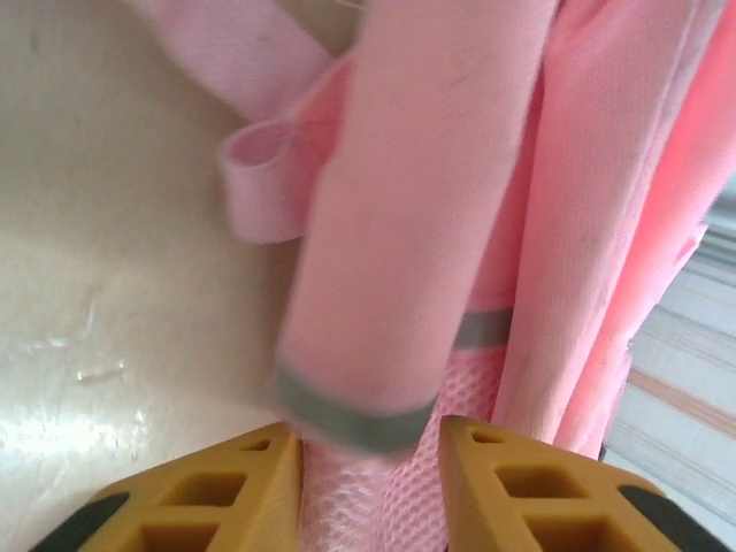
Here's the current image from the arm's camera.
What is the distance between the spot at column 372, row 184 and the padded pink strap seen at column 426, row 207, measured point to point? Reply in plain English.
Estimated: 0.9 centimeters.
What is the distance between the spot at column 211, row 311 and the spot at column 40, row 336, measured point to point? Reply in plain English.
Estimated: 4.2 centimeters.
What is the distance between the spot at column 277, row 527 and the spot at column 236, row 252, measured point to point? Reply in plain English.
Estimated: 8.0 centimeters.
